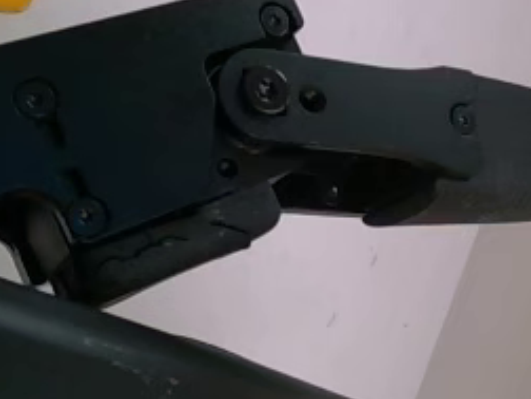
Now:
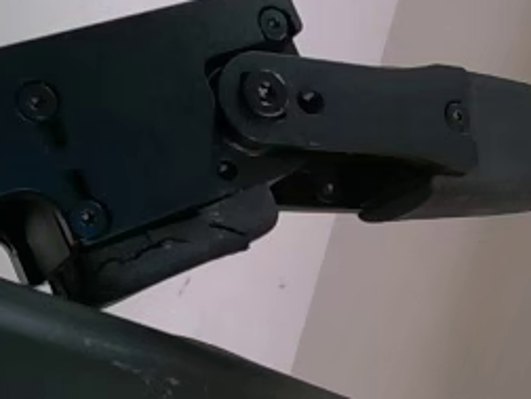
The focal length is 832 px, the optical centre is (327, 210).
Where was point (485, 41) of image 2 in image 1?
out of view
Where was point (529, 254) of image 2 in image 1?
out of view
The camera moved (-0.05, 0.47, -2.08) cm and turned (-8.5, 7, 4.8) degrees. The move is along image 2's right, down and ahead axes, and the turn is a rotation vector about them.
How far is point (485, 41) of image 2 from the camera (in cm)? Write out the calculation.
Match in image 1: out of view, so can't triangulate
Depth ≈ 80.7 cm
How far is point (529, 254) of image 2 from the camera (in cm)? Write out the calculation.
Match in image 1: out of view, so can't triangulate
Depth ≈ 74.9 cm
